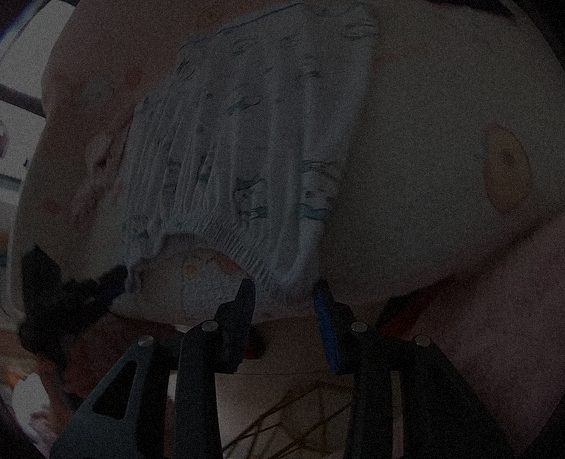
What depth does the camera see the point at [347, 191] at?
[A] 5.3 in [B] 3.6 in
A
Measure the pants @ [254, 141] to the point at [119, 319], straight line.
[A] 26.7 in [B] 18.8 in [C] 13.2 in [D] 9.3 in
C
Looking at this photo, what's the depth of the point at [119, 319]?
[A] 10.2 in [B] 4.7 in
A
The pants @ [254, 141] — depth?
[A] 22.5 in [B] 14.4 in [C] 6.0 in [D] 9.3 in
C
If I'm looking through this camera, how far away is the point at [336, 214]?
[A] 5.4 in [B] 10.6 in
A
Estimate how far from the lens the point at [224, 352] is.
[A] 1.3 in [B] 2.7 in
B
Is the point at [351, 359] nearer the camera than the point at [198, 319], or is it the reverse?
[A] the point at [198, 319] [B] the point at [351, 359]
B
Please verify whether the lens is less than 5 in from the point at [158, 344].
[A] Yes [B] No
A
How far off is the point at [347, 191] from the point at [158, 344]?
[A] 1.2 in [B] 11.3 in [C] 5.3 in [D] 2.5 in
C
